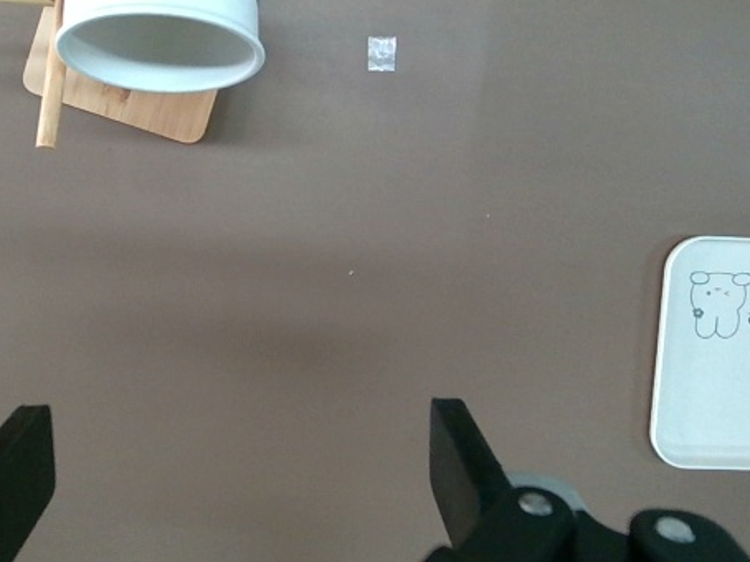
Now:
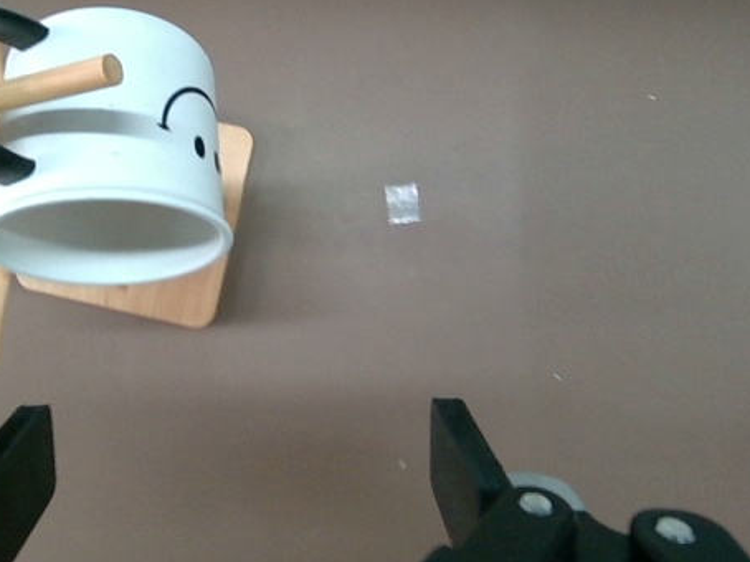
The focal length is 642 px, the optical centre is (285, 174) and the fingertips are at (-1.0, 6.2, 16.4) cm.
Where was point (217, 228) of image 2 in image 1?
[255, 53]
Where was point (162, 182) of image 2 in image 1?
[222, 8]
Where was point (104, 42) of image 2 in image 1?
out of view
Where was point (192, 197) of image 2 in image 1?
[243, 24]
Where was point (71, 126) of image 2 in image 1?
out of view
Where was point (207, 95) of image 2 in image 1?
out of view
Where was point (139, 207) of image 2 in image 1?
[202, 27]
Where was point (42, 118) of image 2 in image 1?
out of view
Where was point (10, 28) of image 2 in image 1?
out of view
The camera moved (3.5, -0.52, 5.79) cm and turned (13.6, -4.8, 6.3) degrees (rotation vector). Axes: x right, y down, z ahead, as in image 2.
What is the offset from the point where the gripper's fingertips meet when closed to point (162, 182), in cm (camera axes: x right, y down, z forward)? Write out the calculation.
In image 1: (222, 8)
Lens distortion: small
Corrected for the turn = (222, 8) rotated by (-13.6, 4.8, -6.3) degrees = (268, 169)
Parallax in x = 268 - 162 = 106 px
Pixels from centre = 268 - 285 = -17 px
Depth = (focal length * move right - pixels from centre * move ahead) / parallax = (642 * 3.5 - (-17) * 5.79) / 106 = (2247 - (-98.43)) / 106 = 2345.43 / 106 = 22.1 cm
Right of the camera = (x - centre x) * depth / focal length = (162 - 285) * 22.1 / 642 = -4.2 cm
Down from the camera = (y - centre y) * depth / focal length = (182 - 174) * 22.1 / 642 = 0.3 cm
Offset = (right, down, depth) - fingertips = (-4.2, 0.3, 22.1) - (-1.0, 6.2, 16.4) = (-3.2, -5.9, 5.7) cm
Between the fingers? no
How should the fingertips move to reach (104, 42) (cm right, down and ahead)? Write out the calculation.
In image 1: out of view, so can't triangulate
Depth ~ 23.8 cm
Right of the camera = (x - centre x) * depth / focal length = (104 - 285) * 23.8 / 642 = -6.7 cm
Down from the camera = (y - centre y) * depth / focal length = (42 - 174) * 23.8 / 642 = -4.9 cm
Offset = (right, down, depth) - fingertips = (-6.7, -4.9, 23.8) - (-1.0, 6.2, 16.4) = (-5.7, -11.1, 7.4) cm
Between the fingers? no
